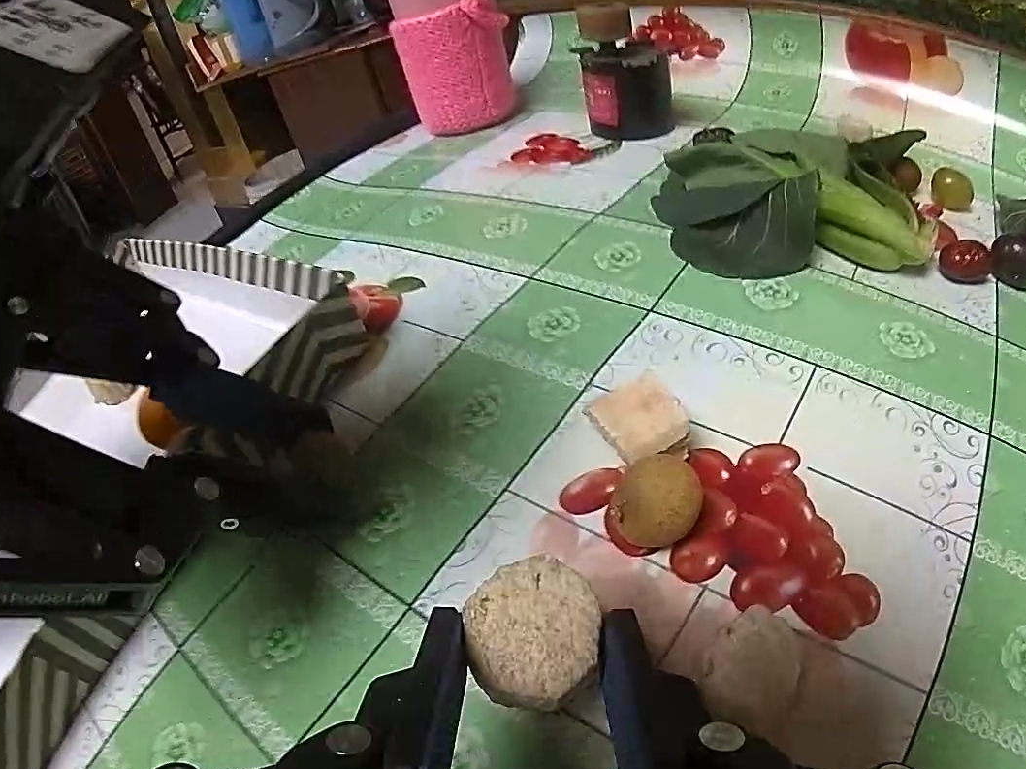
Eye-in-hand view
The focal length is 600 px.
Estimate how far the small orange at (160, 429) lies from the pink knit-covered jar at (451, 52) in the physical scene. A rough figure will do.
About 32 cm.
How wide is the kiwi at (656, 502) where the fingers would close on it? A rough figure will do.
About 2 cm.
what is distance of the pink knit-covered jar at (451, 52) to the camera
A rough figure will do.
About 34 cm.
